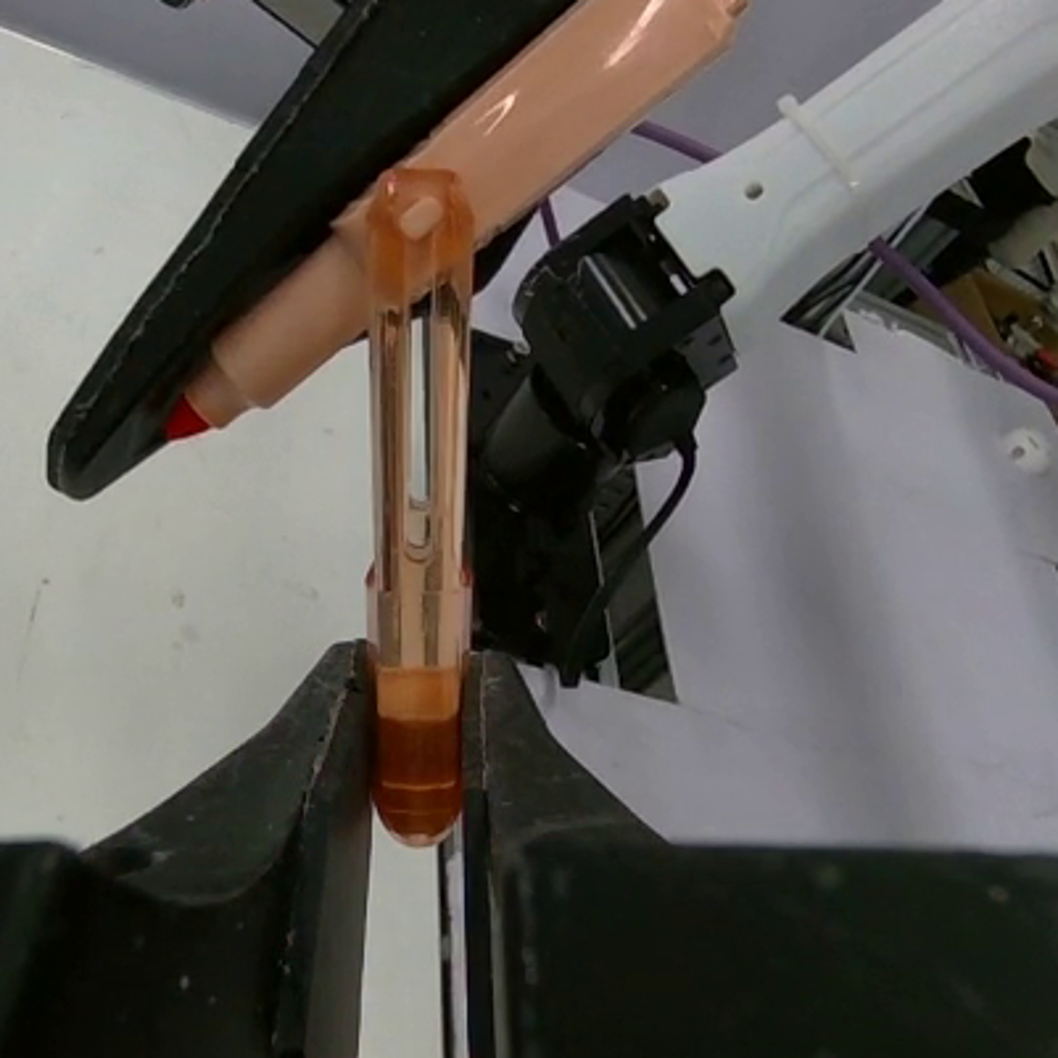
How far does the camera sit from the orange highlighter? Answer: 0.107m
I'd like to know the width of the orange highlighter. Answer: 0.010m
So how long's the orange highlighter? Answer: 0.082m
